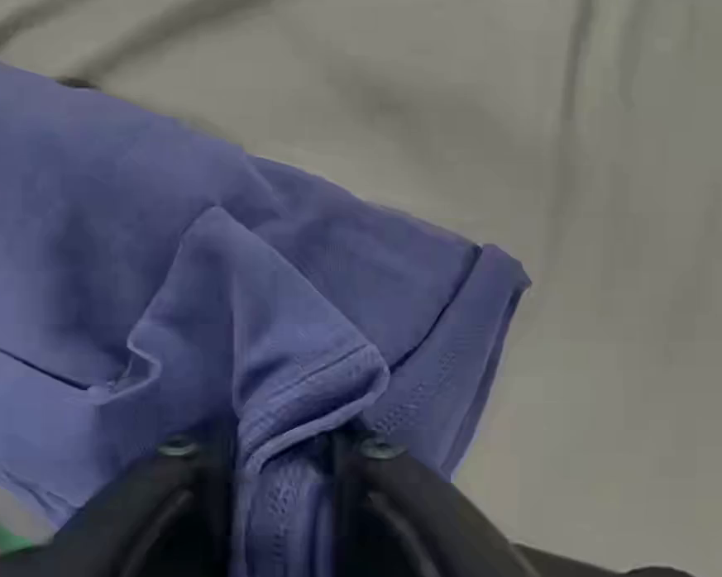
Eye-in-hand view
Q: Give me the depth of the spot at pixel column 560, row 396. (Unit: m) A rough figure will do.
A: Approximately 0.16 m.
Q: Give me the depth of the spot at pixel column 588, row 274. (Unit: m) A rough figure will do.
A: Approximately 0.17 m.
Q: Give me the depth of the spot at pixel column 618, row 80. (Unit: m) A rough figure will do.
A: Approximately 0.19 m.
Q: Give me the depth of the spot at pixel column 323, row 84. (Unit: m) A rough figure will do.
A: Approximately 0.17 m.
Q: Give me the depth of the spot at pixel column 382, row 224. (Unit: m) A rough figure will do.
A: Approximately 0.15 m.
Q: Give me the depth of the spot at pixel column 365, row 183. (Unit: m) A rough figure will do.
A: Approximately 0.16 m.
